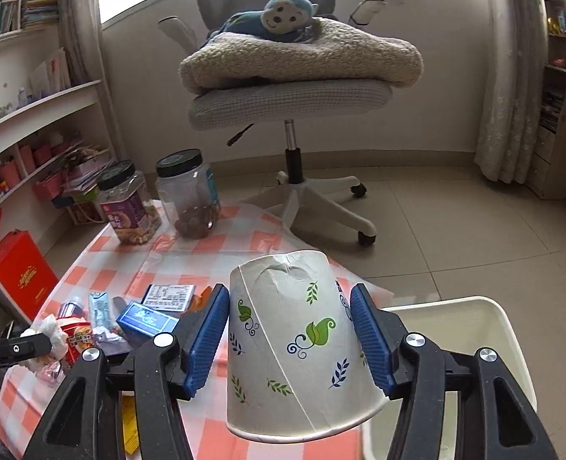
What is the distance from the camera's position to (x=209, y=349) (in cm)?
8.7

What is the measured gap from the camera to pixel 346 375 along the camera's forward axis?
8.8cm

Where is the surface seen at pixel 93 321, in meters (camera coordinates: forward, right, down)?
(0.280, -0.270, 0.130)

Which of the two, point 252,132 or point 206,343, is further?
point 252,132

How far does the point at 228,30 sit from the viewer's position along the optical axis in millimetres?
510

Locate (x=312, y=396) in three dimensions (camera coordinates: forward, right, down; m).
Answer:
(0.081, 0.010, 0.061)

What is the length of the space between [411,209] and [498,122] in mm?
637

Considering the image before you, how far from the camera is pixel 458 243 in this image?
0.750 meters

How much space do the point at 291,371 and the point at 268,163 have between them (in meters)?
1.322

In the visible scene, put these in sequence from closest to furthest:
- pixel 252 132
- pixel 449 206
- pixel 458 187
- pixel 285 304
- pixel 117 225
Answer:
1. pixel 285 304
2. pixel 117 225
3. pixel 449 206
4. pixel 458 187
5. pixel 252 132

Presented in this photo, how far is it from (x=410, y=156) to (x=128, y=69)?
160.0cm

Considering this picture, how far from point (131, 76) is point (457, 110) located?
175.8 centimetres

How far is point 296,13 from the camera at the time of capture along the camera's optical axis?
42.1cm

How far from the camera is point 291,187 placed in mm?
850

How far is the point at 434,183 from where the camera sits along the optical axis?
1081 mm

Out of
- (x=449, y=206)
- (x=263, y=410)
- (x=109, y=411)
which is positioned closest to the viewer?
(x=109, y=411)

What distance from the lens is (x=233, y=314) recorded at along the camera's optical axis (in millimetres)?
111

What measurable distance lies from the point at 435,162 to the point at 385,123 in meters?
0.361

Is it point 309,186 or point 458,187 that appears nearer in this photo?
point 309,186

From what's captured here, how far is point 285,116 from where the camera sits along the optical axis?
495mm

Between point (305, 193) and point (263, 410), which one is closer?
point (263, 410)

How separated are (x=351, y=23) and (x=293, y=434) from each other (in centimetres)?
91.6

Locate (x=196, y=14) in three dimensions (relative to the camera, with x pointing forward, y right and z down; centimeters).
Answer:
(88.5, -43.1, -103.6)
